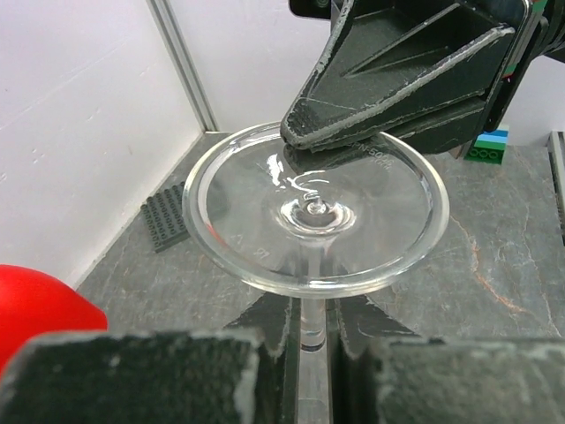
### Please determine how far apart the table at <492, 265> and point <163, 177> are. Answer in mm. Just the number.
629

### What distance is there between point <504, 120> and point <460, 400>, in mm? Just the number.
767

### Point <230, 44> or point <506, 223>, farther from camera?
point <230, 44>

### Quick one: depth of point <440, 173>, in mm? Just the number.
635

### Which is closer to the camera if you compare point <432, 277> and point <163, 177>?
point <432, 277>

